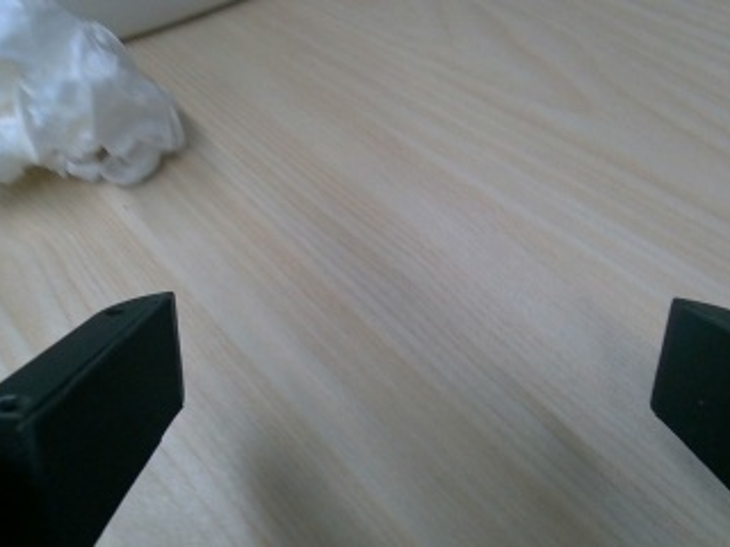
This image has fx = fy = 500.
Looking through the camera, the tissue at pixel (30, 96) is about 13.1 cm away.
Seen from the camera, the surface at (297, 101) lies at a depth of 17.1 cm.
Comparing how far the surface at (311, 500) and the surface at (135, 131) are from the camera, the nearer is the surface at (311, 500).
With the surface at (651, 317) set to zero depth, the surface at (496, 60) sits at 4.9 cm.
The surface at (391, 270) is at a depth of 13.7 cm.
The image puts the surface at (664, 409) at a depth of 8.6 cm.
